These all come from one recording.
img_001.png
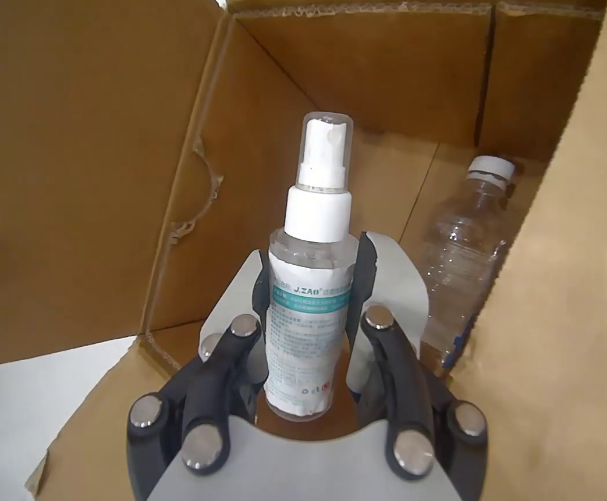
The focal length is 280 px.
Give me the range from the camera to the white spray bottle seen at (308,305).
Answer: About 115 mm
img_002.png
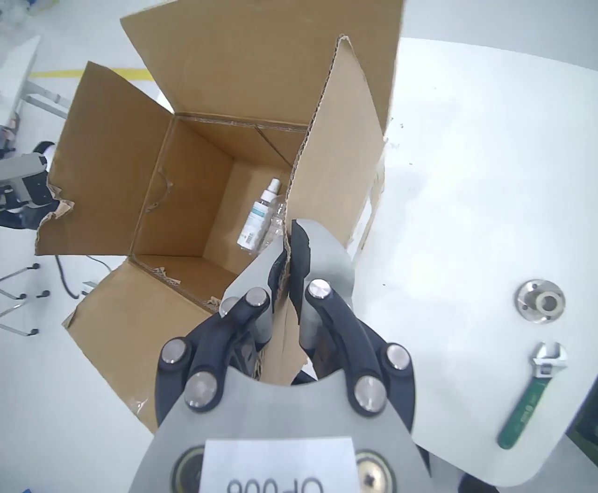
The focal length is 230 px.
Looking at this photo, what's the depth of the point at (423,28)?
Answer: About 940 mm
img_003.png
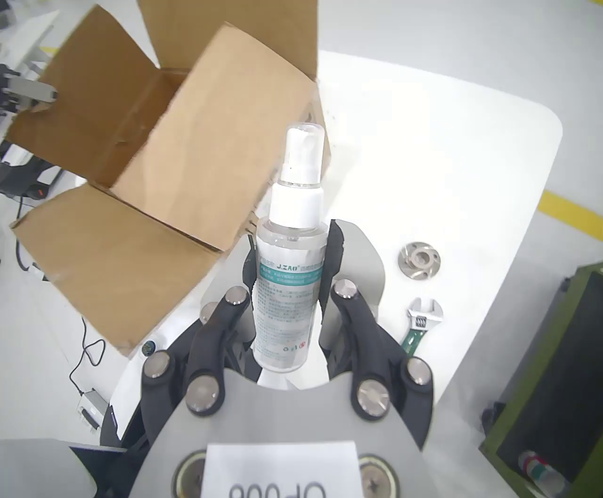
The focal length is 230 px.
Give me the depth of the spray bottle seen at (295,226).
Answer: About 108 mm
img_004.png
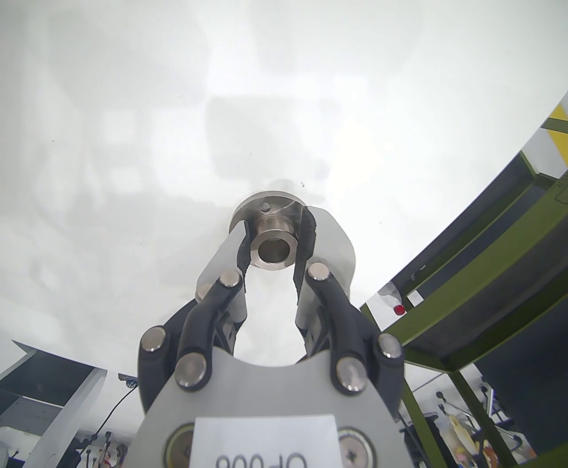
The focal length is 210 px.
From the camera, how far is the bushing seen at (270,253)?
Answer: About 126 mm
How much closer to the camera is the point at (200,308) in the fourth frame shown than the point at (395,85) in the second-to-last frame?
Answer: 350 mm
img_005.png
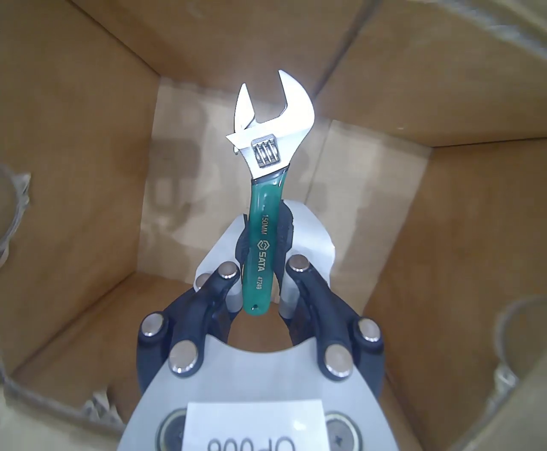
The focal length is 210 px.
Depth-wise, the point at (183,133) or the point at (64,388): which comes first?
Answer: The point at (64,388)
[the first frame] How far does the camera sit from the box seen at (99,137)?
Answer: About 146 mm
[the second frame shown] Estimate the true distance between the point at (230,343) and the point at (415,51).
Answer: About 510 mm
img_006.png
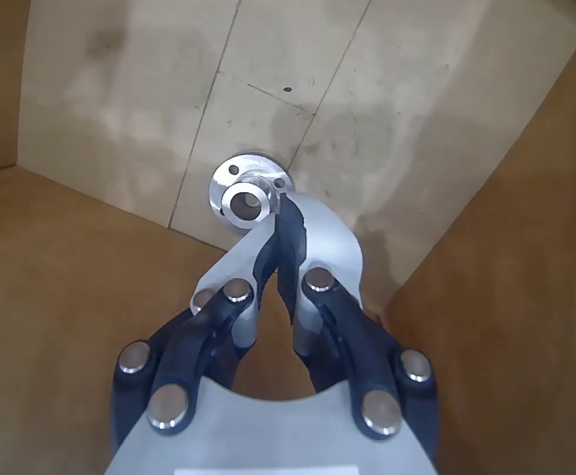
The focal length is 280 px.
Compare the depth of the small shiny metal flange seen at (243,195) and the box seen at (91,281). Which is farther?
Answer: The small shiny metal flange
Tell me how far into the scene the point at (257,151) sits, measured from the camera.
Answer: About 174 mm
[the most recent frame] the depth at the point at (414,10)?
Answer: About 133 mm
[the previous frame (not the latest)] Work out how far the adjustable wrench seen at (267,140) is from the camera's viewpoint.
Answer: About 107 mm
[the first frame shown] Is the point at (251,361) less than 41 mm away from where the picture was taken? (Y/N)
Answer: N
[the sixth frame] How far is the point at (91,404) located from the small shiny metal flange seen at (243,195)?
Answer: About 128 mm
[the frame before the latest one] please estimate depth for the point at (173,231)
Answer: About 240 mm
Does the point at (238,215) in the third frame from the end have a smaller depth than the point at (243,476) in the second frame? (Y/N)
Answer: N
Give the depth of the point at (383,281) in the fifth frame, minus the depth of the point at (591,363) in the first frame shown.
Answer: 168 mm
